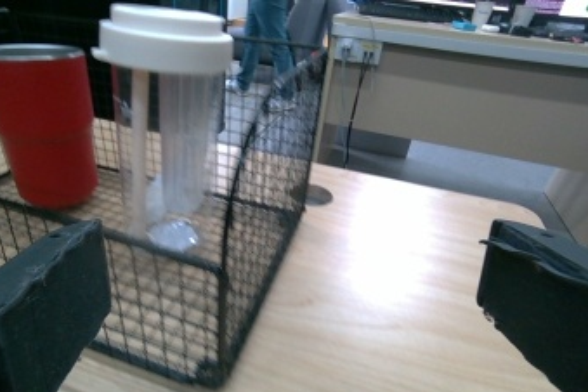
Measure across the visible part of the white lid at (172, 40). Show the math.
Actual span ≈ 7.8 cm
Edge pixels: (100, 31), (231, 49)
Span in the image = √((231 − 100)² + (49 − 31)²) = 132 px
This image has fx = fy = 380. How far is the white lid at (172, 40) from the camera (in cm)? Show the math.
Distance from the camera = focal length × actual span ÷ span in the image = 380 × 7.8 ÷ 132 = 22.5 cm
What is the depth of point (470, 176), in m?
2.069
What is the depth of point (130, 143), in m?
0.251
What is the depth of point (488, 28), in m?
1.443
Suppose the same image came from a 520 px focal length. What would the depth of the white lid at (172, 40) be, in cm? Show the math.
Distance from the camera = focal length × actual span ÷ span in the image = 520 × 7.8 ÷ 132 = 30.7 cm
